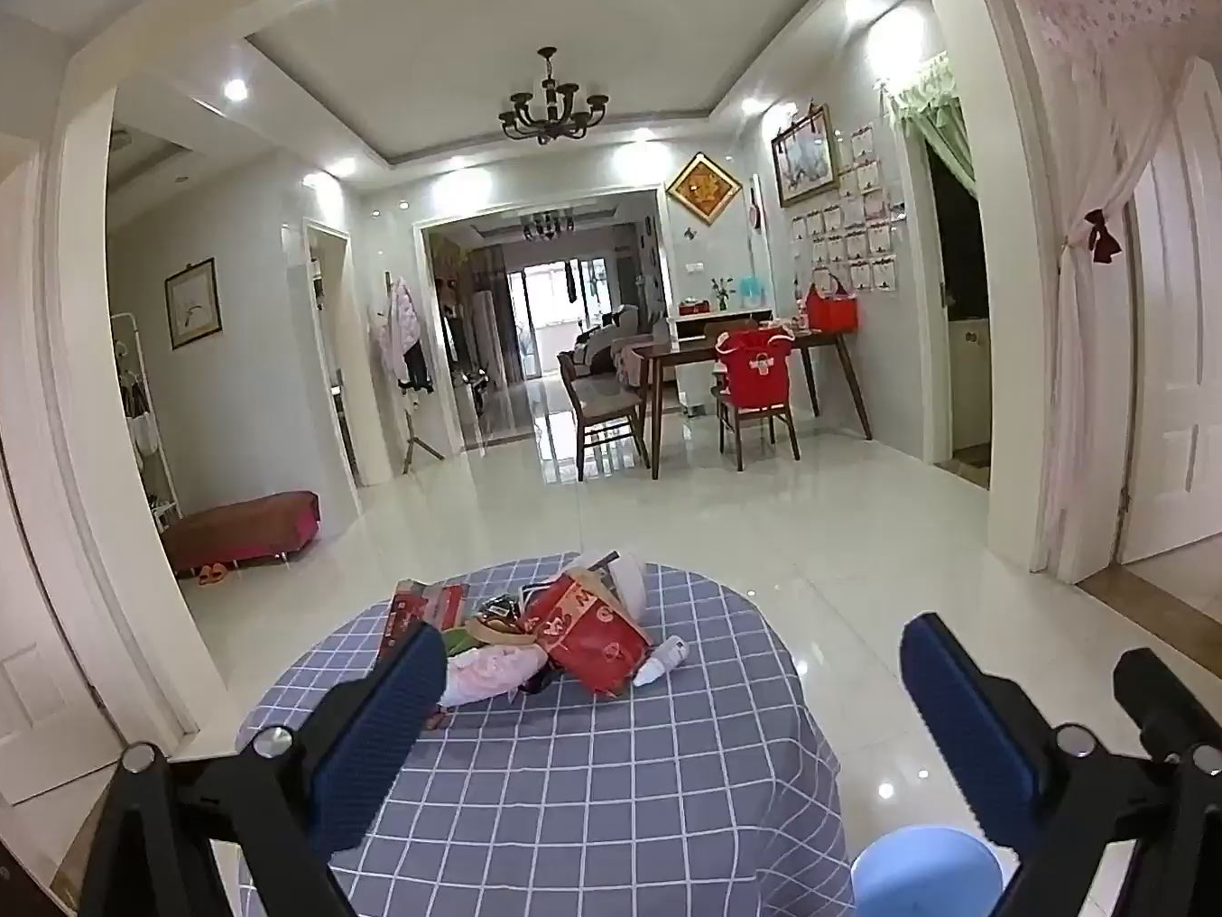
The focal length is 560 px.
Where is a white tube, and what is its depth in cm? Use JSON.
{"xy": [661, 662], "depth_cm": 42.0}
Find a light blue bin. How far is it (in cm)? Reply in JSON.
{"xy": [922, 900], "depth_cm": 62.9}
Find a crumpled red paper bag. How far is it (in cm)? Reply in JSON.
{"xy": [590, 632], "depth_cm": 41.7}
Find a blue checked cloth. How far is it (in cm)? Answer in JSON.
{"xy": [577, 810], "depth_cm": 29.3}
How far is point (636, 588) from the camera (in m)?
0.494
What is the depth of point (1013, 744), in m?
0.070
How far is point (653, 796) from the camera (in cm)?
30.0
